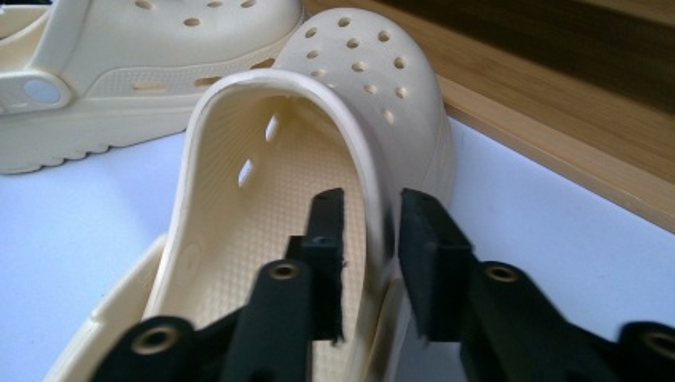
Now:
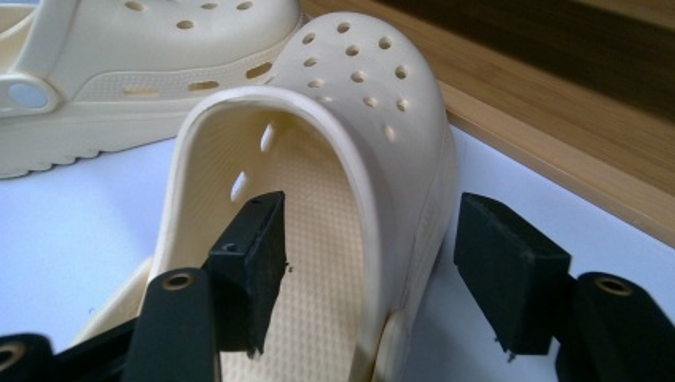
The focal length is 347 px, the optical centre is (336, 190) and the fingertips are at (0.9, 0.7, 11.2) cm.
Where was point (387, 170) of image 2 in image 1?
[386, 147]
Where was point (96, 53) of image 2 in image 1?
[107, 50]
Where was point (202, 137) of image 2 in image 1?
[214, 119]
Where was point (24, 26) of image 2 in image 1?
[39, 25]
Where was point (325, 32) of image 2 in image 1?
[326, 26]
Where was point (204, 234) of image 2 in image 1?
[214, 216]
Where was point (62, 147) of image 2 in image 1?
[73, 142]
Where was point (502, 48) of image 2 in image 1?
[497, 43]
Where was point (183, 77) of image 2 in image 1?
[190, 72]
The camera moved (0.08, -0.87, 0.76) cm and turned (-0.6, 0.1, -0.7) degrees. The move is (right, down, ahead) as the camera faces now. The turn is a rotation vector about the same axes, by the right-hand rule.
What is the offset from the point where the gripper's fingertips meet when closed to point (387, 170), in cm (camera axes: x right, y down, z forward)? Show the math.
In image 1: (386, 147)
Lens distortion: small
Without the rotation = (386, 147) rotated by (0.6, -0.1, 0.7) degrees = (386, 144)
Disparity in y = 144 - 170 = -26 px
Pixels from centre = 144 - 190 = -46 px
Depth = (focal length × move down - pixels from centre × move ahead) / disparity = (347 × (-0.87) - (-46) × 0.76) / (-26) = (-301.89 - (-34.96)) / (-26) = -266.93 / (-26) = 10.3 cm
Right of the camera = (x - centre x) × depth / focal length = (387 - 336) × 10.3 / 347 = 1.5 cm
Down from the camera = (y - centre y) × depth / focal length = (170 - 190) × 10.3 / 347 = -0.6 cm
From the fingertips = (right, down, depth) - fingertips = (1.5, -0.6, 10.3) - (0.9, 0.7, 11.2) = (0.6, -1.3, -0.9) cm
Between the fingers? maybe
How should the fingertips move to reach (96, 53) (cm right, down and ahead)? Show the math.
In image 1: (107, 50)
Lens distortion: small
Without the rotation = (107, 50) rotated by (0.6, -0.1, 0.7) degrees = (107, 43)
Disparity in x = 107 - 96 = 11 px
Pixels from centre = 107 - 336 = -229 px
Depth = (focal length × move right - pixels from centre × move ahead) / disparity = (347 × 0.08 - (-229) × 0.76) / 11 = (27.76 - (-174.04)) / 11 = 201.8 / 11 = 18.3 cm
Right of the camera ≈ -12.8 cm
Down from the camera ≈ -7.4 cm
From the fingertips = (right, down, depth) - fingertips = (-12.8, -7.4, 18.3) - (0.9, 0.7, 11.2) = (-13.7, -8.1, 7.1) cm
Between the fingers? no
